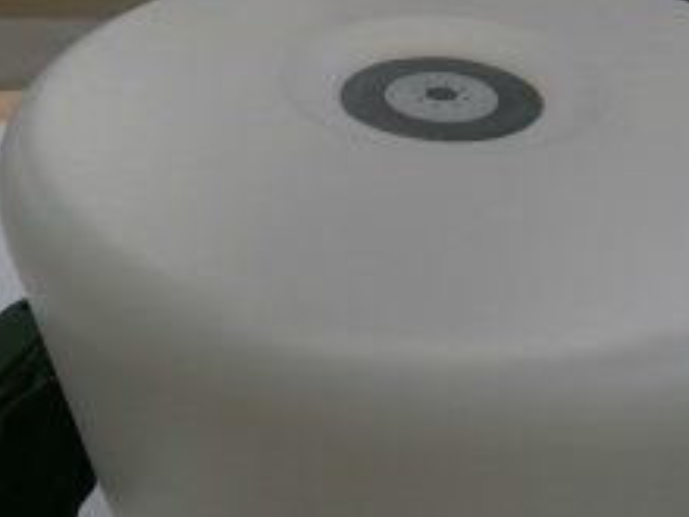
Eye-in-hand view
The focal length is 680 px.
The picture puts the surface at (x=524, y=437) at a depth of 47mm.
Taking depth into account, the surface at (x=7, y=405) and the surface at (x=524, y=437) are 54mm apart.
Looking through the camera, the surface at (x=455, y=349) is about 46mm away.
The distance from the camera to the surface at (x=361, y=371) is 46mm.
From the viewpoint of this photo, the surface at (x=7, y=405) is 71mm away.
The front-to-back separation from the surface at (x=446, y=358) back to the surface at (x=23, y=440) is 26mm.
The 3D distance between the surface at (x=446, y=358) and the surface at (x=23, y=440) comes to 51mm.
